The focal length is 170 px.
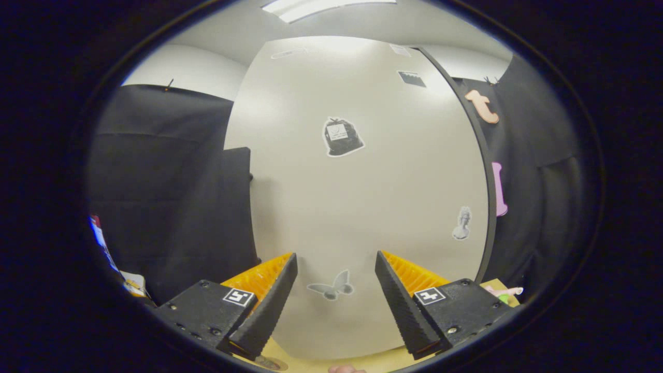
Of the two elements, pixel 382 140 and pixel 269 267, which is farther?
pixel 382 140

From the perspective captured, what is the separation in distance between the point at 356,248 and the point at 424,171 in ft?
0.391

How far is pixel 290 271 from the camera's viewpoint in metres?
0.119

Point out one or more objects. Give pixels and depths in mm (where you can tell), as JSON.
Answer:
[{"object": "door", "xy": [389, 181], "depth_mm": 162}, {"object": "butterfly", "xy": [331, 285], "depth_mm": 144}, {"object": "handle", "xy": [235, 202]}]

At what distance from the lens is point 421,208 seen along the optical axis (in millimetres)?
158

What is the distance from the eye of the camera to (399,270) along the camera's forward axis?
104 millimetres

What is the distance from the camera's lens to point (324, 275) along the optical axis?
14.5cm

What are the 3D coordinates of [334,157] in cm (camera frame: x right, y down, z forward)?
(0.2, -3.7, 16.4)

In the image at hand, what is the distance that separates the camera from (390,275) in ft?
0.327

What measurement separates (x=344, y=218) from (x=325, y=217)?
18 mm

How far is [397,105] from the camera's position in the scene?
17.8 cm

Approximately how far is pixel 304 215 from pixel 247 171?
0.248 ft

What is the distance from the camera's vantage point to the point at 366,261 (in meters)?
0.148

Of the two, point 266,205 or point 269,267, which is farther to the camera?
point 266,205

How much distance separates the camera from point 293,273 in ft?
0.413

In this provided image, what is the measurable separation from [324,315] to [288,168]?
0.190 metres

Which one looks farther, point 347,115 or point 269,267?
point 347,115

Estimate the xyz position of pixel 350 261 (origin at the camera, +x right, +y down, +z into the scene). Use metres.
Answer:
(0.018, 0.079, 0.148)
